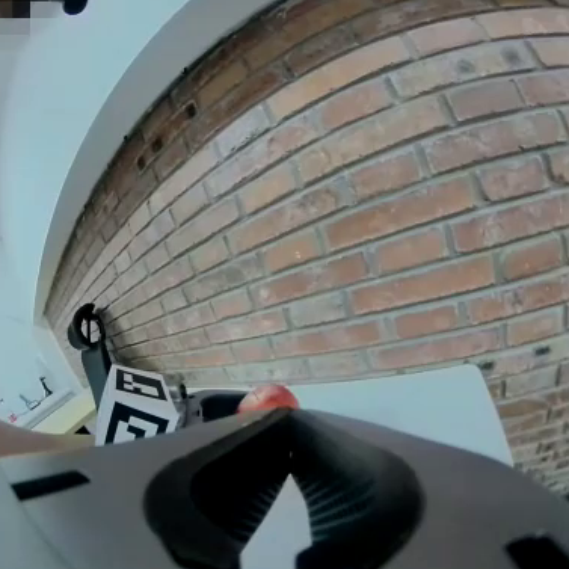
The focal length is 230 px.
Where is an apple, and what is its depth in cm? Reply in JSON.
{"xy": [264, 400], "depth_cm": 25.4}
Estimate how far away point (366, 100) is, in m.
0.257
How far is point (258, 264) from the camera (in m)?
0.415
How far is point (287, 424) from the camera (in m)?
0.100
